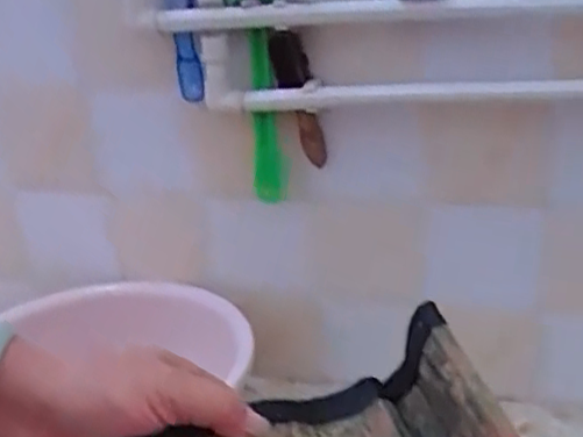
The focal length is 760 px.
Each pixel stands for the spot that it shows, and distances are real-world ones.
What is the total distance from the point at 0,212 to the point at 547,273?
0.704 meters

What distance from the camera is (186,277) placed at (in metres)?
0.948

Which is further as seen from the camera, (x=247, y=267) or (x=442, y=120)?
(x=247, y=267)

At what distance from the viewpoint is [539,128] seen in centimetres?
79.0

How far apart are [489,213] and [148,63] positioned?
43.2cm

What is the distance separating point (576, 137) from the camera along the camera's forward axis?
813 millimetres

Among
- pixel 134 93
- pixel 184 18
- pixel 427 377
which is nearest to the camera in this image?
pixel 427 377

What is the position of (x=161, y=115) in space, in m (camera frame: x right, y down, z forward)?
(-0.149, -0.118, 0.875)

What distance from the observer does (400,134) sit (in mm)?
823

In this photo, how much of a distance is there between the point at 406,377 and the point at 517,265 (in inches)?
22.30

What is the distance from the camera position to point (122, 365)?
0.364 m

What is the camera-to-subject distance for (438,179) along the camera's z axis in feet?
2.876

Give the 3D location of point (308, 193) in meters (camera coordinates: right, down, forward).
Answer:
(0.021, -0.030, 0.908)

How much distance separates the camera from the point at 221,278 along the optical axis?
93.7cm

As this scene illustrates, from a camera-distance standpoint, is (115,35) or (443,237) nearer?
(115,35)

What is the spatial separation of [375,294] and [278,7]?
40.2cm

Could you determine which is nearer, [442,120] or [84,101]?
[442,120]

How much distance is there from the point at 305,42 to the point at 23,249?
46.8 centimetres

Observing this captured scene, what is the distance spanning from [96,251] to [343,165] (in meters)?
0.343

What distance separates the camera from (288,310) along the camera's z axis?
36.72 inches

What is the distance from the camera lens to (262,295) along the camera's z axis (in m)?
0.932

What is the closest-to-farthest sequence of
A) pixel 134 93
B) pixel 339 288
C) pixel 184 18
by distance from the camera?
pixel 184 18
pixel 134 93
pixel 339 288

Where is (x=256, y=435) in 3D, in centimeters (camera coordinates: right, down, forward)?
(-1.8, 10.9, 38.4)
